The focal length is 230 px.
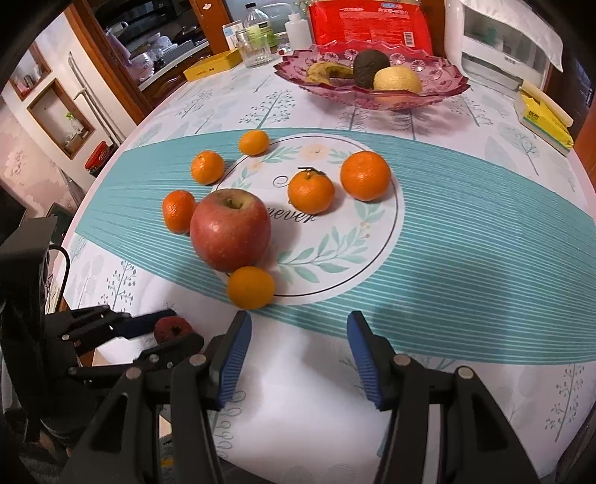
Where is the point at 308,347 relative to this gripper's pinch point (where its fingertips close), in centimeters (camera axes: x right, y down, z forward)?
(0.6, 3.0, 2.9)

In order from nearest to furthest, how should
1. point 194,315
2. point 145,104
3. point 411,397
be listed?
point 411,397, point 194,315, point 145,104

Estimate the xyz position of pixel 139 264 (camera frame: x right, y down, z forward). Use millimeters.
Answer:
(-192, 10, 225)

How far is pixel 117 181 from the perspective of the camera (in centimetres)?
33.3

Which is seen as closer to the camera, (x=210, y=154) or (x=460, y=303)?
(x=460, y=303)

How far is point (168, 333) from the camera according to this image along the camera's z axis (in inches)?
5.96

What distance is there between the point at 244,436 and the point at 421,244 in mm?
214

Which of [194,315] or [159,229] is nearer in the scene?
[194,315]

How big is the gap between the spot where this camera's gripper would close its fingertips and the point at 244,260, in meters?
0.063

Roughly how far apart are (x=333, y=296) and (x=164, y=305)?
16.4 centimetres

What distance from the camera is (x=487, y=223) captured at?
0.540 feet

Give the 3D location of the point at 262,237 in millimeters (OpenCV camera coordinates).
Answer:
(-26, -13, 165)

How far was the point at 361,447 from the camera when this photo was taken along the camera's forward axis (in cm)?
11.7

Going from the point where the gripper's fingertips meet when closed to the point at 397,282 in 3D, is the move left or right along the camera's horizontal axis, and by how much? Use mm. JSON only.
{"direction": "right", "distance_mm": 75}

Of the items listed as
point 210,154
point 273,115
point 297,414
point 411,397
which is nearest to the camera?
point 411,397

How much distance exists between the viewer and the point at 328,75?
0.236m

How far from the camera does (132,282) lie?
0.714ft

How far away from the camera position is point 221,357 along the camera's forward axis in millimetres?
76

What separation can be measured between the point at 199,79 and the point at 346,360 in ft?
2.630

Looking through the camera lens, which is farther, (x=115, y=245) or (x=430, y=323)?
(x=115, y=245)

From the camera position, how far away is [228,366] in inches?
2.95

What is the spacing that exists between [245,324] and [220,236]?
0.071 metres

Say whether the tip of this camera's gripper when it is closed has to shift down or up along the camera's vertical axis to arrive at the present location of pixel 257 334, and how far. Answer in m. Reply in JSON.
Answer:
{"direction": "down", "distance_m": 0.025}

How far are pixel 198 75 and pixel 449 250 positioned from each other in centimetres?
80.0

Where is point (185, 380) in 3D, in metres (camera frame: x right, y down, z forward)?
(-0.037, 0.041, 0.060)

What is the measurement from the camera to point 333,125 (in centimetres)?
25.5

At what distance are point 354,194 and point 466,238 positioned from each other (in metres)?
0.112
